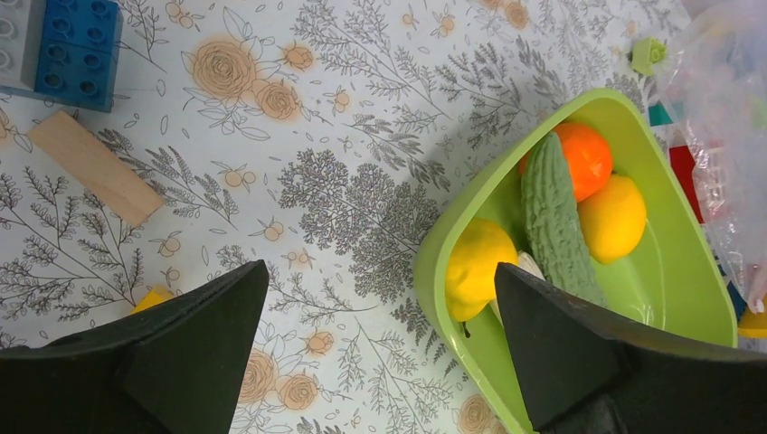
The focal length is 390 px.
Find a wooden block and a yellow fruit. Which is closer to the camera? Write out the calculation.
Wooden block: at (60, 136), depth ≈ 22.3 cm
Yellow fruit: at (610, 212), depth ≈ 36.7 cm
Comparison: 22.3 < 36.7
Closer to the camera: wooden block
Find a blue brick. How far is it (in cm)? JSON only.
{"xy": [83, 22], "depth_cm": 22.5}
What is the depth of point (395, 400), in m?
0.329
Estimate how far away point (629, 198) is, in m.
0.366
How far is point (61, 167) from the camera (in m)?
0.223
